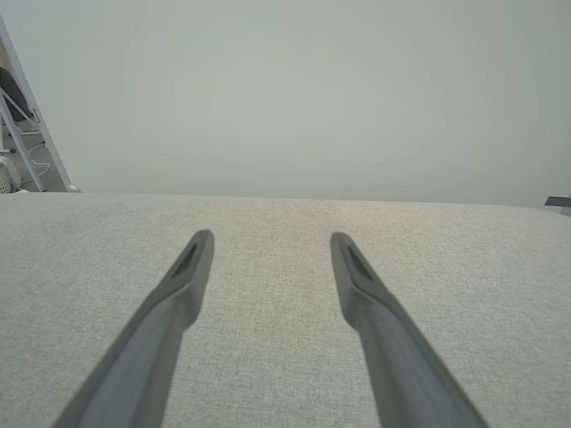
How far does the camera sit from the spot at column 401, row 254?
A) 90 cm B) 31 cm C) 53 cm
B

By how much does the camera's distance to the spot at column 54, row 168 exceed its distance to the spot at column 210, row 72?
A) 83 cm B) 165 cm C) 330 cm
A

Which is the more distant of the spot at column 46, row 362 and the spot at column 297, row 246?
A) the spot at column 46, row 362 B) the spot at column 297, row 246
B

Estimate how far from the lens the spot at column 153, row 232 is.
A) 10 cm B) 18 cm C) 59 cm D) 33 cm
D

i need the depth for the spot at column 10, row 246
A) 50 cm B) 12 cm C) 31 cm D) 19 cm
C

